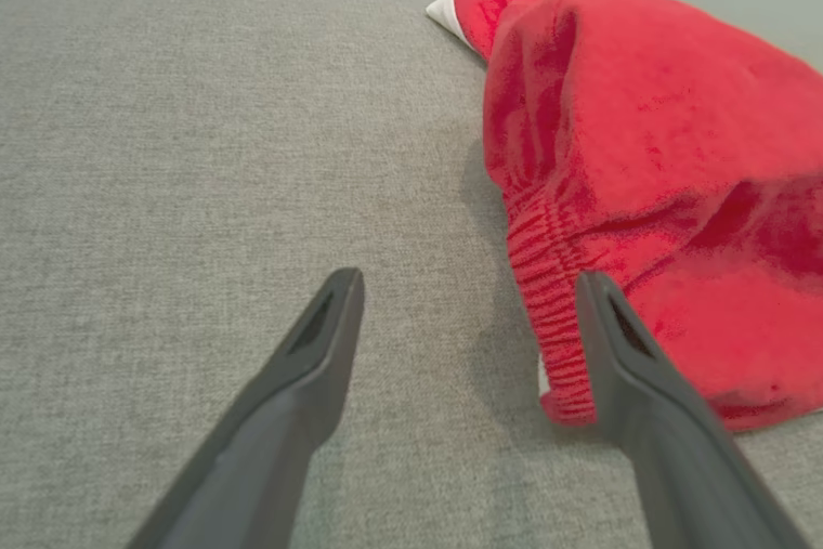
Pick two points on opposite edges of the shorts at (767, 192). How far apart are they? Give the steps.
Real size: about 12.2 cm
Opposite edges: (759, 428), (772, 46)
Size in pixels = sqrt((772 - 759)^2 + (428 - 46)^2) = 382 px
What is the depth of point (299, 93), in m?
0.232
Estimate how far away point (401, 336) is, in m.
0.158
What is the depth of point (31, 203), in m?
0.167
